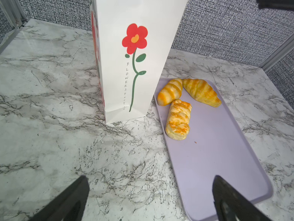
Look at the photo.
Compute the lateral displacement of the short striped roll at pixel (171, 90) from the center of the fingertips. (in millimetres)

73 millimetres to the right, approximately.

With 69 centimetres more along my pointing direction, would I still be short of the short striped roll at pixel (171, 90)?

no

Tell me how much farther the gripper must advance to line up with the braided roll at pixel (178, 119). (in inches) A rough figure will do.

I'd say 9 inches.

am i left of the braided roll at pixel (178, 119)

yes

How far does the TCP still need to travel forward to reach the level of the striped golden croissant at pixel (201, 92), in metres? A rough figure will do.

Estimated 0.33 metres.

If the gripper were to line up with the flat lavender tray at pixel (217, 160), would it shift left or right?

The answer is right.

